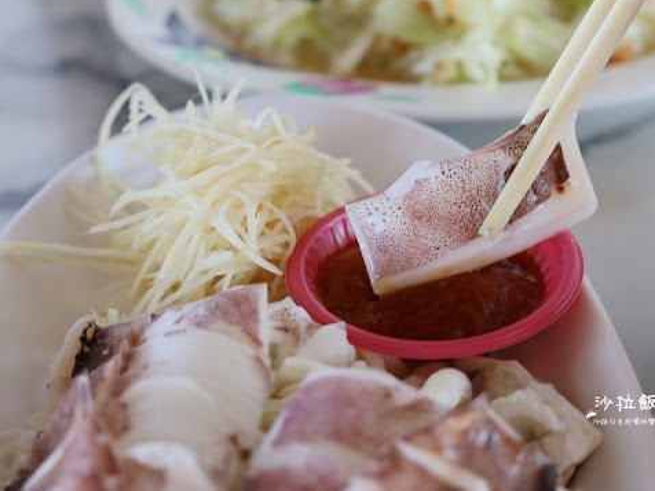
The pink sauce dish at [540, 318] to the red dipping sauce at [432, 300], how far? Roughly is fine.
28 mm.
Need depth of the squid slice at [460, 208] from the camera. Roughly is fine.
315 mm.
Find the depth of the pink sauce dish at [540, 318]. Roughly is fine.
307 mm.
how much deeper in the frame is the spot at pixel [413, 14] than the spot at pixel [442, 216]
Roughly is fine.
176 mm.
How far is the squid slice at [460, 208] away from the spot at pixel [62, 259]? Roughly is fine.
108 mm.
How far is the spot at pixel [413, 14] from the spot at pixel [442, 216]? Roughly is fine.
192 mm.
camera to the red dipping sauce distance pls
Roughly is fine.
316 mm.
